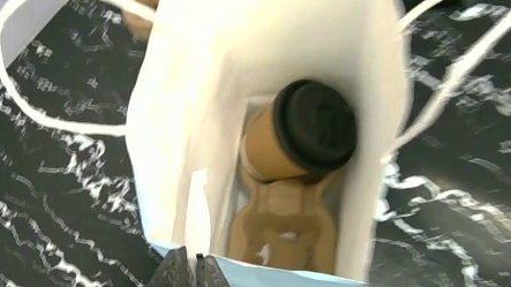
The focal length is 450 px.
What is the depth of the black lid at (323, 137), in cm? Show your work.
Real size ≈ 8.5 cm
Endpoints: (287, 87), (343, 165)
Apparent size = √((343 - 287)² + (165 - 87)²) = 96 px
Depth = focal length × real size / apparent size = 450 × 8.5 / 96 = 39.8 cm
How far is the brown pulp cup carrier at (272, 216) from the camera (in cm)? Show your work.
Real size ≈ 9.7 cm
Endpoints: (237, 213), (335, 222)
Apparent size = √((335 - 237)² + (222 - 213)²) = 98 px
Depth = focal length × real size / apparent size = 450 × 9.7 / 98 = 44.5 cm
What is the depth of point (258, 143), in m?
0.427
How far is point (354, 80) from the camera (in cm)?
38.3
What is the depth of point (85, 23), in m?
0.630
